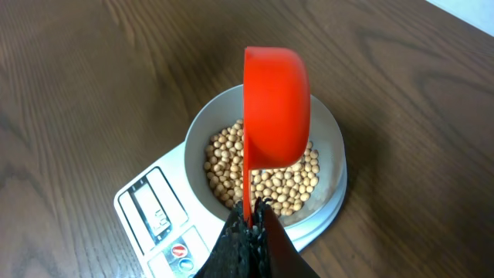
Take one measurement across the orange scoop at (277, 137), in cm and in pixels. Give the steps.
Physical span ≈ 2.8 cm
Edges: (244, 137), (307, 137)
Span in pixels = 307 − 244 = 63 px
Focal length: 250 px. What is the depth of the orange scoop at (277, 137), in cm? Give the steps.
Depth = focal length × physical span ÷ span in pixels = 250 × 2.8 ÷ 63 = 11.1 cm
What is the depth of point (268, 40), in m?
0.343
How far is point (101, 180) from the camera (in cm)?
28.7
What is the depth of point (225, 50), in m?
0.345
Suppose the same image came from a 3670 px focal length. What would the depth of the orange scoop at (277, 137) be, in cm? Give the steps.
Depth = focal length × physical span ÷ span in pixels = 3670 × 2.8 ÷ 63 = 163.1 cm
